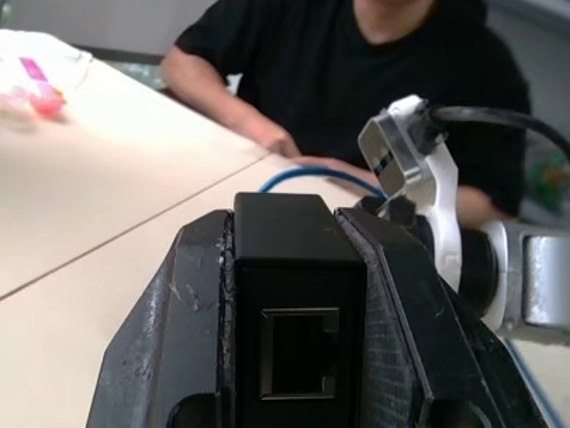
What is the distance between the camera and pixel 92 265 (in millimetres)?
325

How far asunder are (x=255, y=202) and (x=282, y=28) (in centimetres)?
89.5

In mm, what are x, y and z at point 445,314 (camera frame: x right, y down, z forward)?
(19, 12, 69)

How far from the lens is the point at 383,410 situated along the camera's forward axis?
0.069 m

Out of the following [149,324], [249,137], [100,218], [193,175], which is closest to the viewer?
[149,324]

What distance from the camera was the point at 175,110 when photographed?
27.50 inches

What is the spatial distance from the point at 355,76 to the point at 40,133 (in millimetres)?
586

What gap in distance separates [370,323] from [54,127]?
47.4cm

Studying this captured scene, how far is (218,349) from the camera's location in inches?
2.40

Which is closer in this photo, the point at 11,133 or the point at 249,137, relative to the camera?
the point at 11,133

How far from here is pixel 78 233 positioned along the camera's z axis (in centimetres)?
34.9

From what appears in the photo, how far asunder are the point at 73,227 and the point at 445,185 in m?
0.229

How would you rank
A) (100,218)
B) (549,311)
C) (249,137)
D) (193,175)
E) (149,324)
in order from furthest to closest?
(249,137) > (193,175) > (100,218) > (549,311) > (149,324)

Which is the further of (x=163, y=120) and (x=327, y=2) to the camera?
(x=327, y=2)

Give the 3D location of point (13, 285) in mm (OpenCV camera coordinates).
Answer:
(-142, 37, 280)

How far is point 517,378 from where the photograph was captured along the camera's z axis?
65 millimetres

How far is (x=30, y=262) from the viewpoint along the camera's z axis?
11.89 inches

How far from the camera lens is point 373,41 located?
2.986 feet

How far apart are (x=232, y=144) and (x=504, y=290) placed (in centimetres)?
44.1

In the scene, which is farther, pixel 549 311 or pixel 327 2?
pixel 327 2

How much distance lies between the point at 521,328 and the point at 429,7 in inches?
28.46

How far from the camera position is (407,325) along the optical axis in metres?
0.066

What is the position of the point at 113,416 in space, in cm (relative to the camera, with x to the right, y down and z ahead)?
(-1.8, 2.2, 5.9)
